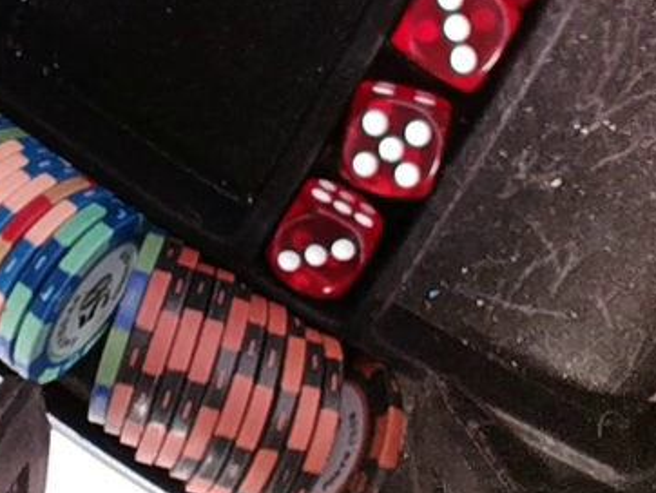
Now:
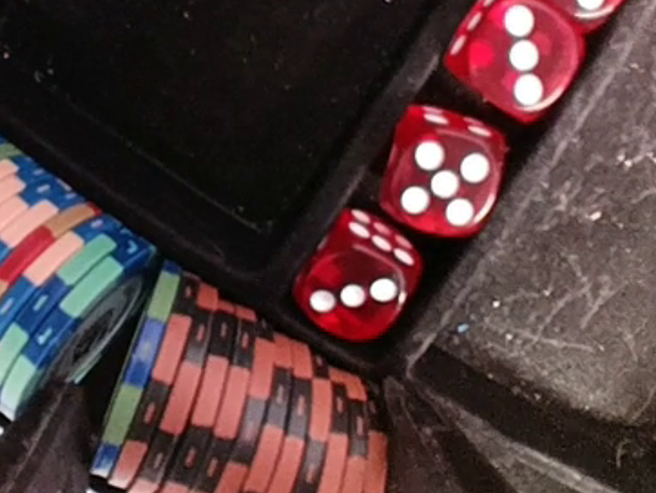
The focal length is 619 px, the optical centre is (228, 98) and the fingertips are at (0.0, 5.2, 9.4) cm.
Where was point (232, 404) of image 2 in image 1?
[205, 353]
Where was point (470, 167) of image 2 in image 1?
[413, 133]
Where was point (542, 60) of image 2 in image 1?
[474, 31]
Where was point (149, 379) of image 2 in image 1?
[134, 327]
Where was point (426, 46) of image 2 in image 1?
[373, 25]
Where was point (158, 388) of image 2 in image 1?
[141, 335]
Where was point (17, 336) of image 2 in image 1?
[22, 293]
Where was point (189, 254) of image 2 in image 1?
[171, 220]
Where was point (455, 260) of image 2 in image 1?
[411, 222]
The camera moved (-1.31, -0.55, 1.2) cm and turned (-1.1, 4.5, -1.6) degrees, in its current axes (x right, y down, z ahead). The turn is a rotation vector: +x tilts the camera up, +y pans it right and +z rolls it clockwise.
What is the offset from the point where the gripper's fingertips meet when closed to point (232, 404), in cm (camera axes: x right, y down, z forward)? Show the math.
Match in image 1: (205, 353)
Lens distortion: large, but it mostly cancels out here
Without the rotation = (205, 353) rotated by (1.1, -4.5, 1.6) degrees = (149, 339)
Shift in x = 149 − 232 = -83 px
Pixels from centre = 149 − 228 = -79 px
Depth = (focal length × move right − pixels from centre × move ahead) ÷ shift = (619 × (-1.31) − (-79) × 1.2) ÷ (-83) = (-810.89 − (-94.8)) ÷ (-83) = -716.09 ÷ (-83) = 8.6 cm
Right of the camera ≈ 0.1 cm
Down from the camera ≈ 4.7 cm
From the fingertips = (right, down, depth) − fingertips = (0.1, 4.7, 8.6) − (0.0, 5.2, 9.4) = (0.1, -0.5, -0.8) cm
Would the fingertips close on that exact spot? yes
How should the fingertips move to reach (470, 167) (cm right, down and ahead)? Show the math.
Match in image 1: (413, 133)
Lens distortion: large, but it mostly cancels out here
Without the rotation = (413, 133) rotated by (1.1, -4.5, 1.6) degrees = (360, 125)
Shift in x = 360 − 470 = -110 px
Pixels from centre = 360 − 228 = 132 px
Depth = (focal length × move right − pixels from centre × move ahead) ÷ shift = (619 × (-1.31) − 132 × 1.2) ÷ (-110) = (-810.89 − 158.4) ÷ (-110) = -969.29 ÷ (-110) = 8.8 cm
Right of the camera ≈ 3.6 cm
Down from the camera ≈ 1.0 cm
From the fingertips = (right, down, depth) − fingertips = (3.6, 1.0, 8.8) − (0.0, 5.2, 9.4) = (3.6, -4.2, -0.6) cm
Would the fingertips close on that exact spot? no
